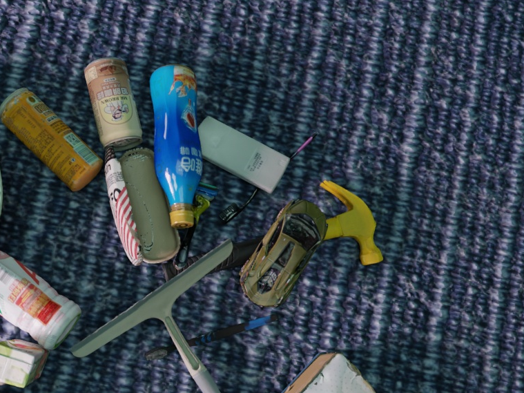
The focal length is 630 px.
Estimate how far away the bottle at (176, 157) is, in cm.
84.0
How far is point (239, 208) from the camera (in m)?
0.880
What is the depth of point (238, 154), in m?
0.867
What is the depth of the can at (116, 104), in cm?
85.8
